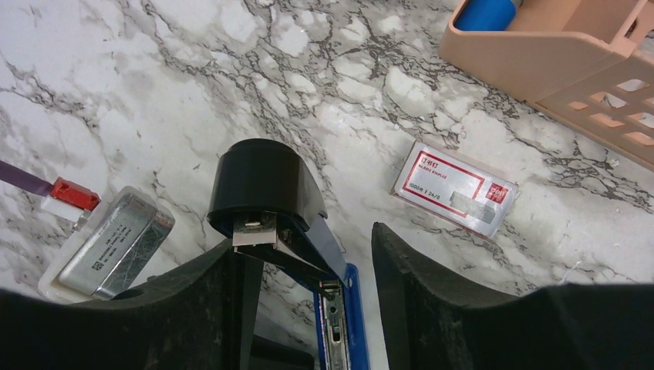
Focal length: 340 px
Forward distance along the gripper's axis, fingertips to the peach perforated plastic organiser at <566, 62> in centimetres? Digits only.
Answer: 5.6
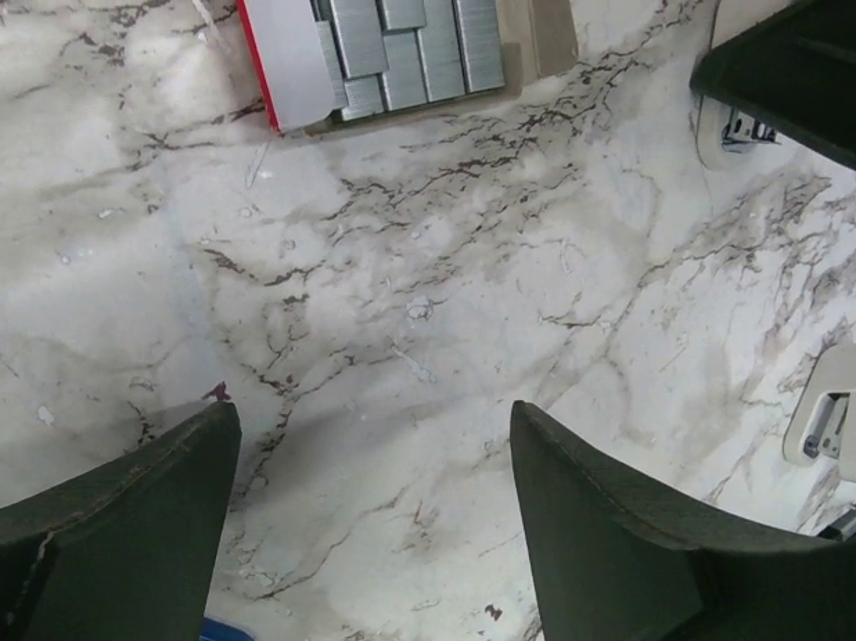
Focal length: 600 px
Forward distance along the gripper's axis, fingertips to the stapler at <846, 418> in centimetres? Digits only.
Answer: 7.7
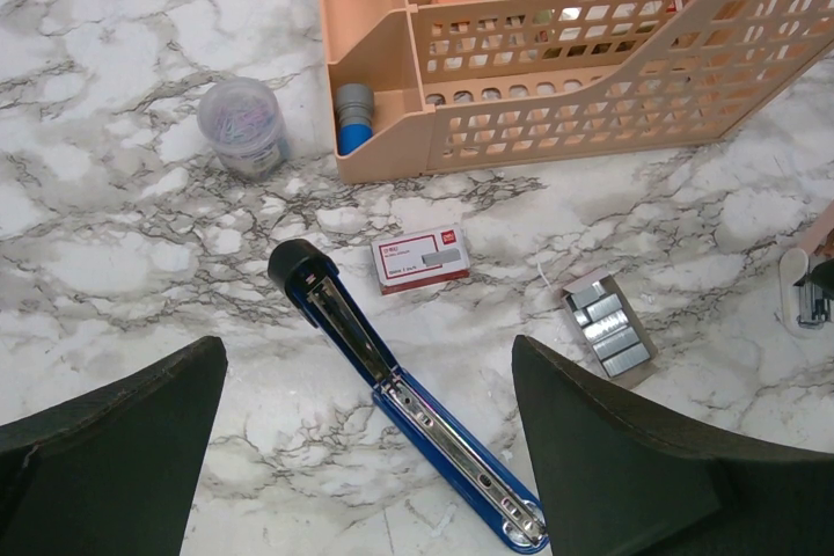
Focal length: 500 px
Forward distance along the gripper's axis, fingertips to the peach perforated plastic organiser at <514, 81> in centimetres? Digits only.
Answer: 32.0
